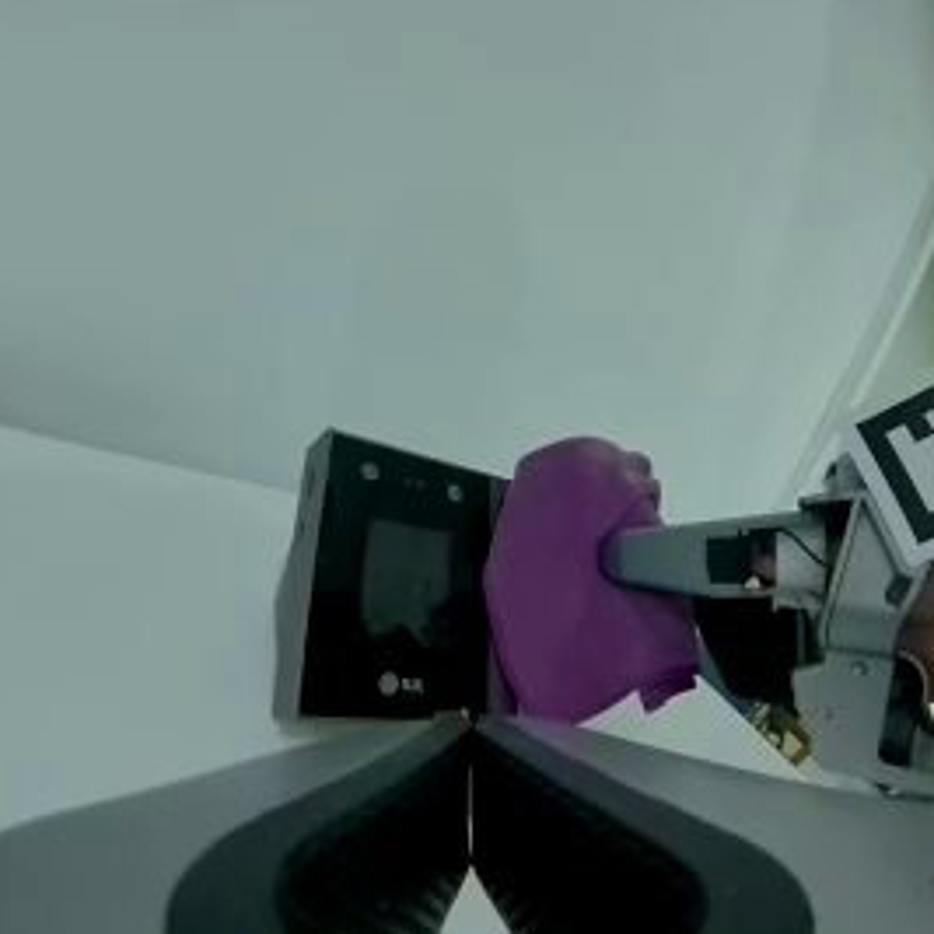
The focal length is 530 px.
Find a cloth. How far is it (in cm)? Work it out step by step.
Pixel: (578, 638)
Endpoints: (556, 447), (608, 707)
Span in pixels = √((608 - 556)² + (707 - 447)²) = 265 px
True span ≈ 13.7 cm
Depth = focal length · true span / span in pixels = 530 · 13.7 / 265 = 27.4 cm
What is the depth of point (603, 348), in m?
0.706
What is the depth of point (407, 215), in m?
0.478
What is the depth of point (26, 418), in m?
0.374
